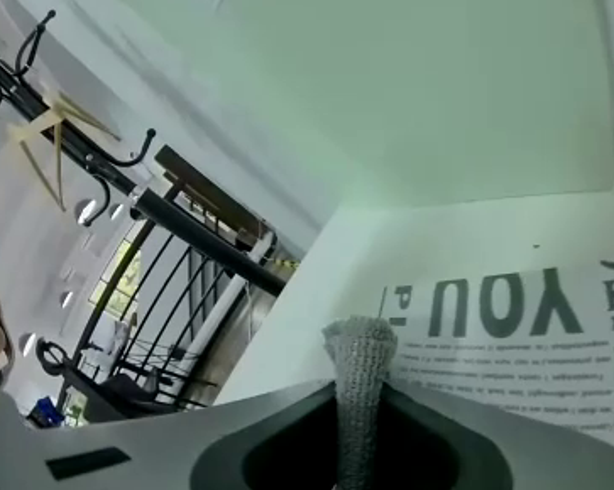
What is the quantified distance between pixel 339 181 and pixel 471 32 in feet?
0.550

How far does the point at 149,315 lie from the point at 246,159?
9.412 feet

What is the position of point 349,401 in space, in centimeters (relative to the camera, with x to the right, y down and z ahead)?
(1.4, 5.7, 8.3)

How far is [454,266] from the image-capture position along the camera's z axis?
0.469 ft

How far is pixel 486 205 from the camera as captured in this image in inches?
5.82

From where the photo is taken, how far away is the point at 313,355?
189 mm

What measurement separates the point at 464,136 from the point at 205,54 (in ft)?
0.629

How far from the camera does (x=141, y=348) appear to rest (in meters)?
2.517

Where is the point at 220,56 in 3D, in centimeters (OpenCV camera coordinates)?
(-6.7, -13.6, 16.5)

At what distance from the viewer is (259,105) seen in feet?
0.642

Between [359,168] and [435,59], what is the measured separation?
0.110 m

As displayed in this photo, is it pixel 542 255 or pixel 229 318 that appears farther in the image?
pixel 229 318

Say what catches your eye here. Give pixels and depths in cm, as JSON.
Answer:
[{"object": "grey knitted cloth", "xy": [354, 457], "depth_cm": 7.7}]

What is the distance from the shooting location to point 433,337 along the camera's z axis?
94mm

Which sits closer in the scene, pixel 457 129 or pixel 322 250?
pixel 457 129

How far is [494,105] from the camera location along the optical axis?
9.6 cm

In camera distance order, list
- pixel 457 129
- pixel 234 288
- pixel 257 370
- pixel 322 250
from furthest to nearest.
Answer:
1. pixel 234 288
2. pixel 322 250
3. pixel 257 370
4. pixel 457 129

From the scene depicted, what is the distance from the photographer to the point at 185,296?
119.33 inches
